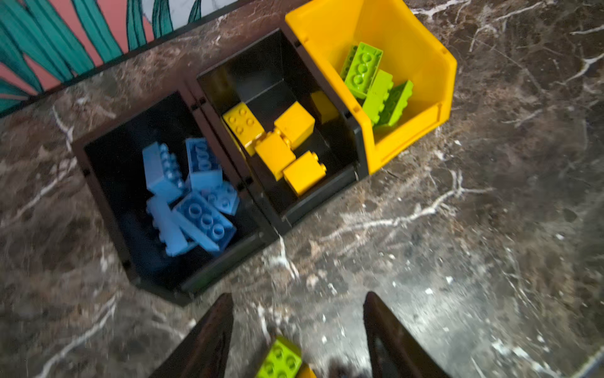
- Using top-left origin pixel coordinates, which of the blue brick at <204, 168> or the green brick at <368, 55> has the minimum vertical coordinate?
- the green brick
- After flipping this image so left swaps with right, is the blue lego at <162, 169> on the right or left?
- right
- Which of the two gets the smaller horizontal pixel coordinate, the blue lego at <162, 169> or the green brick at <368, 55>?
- the blue lego
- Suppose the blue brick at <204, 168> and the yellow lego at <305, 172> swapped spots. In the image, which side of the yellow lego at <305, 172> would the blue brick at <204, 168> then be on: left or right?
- right
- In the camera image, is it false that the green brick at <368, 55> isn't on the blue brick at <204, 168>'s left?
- no
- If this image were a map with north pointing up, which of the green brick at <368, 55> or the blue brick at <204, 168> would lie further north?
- the green brick
